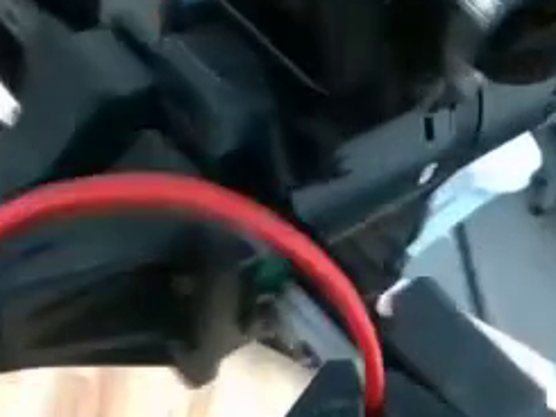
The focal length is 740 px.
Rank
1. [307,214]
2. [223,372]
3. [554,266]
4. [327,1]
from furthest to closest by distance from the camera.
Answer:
[554,266] → [223,372] → [307,214] → [327,1]

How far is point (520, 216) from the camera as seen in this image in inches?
131.10

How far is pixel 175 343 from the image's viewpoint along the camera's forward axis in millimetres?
162

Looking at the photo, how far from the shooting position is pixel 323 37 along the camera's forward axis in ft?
0.443

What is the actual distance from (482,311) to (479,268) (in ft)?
0.808

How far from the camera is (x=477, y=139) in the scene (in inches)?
7.48

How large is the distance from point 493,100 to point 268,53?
0.216ft

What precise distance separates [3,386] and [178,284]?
31.8cm

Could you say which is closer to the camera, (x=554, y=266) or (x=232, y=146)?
(x=232, y=146)

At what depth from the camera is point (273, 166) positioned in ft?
0.489

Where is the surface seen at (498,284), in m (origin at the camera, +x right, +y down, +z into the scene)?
(0.832, 0.289, 2.738)

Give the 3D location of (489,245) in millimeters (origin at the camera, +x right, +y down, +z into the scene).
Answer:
(846, 152, 2917)

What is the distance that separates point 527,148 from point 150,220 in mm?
1838

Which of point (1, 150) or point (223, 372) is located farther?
point (223, 372)

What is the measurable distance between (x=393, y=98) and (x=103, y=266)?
66mm

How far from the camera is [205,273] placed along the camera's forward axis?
0.141 m

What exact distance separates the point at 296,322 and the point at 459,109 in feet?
0.218

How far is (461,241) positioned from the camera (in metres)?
2.806

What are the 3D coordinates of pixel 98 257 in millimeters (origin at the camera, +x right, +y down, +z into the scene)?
(-33, 9, 136)

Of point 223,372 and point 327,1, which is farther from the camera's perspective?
point 223,372

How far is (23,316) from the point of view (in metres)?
0.135

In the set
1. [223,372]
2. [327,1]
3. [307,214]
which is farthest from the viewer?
[223,372]

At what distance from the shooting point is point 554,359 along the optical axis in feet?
8.590
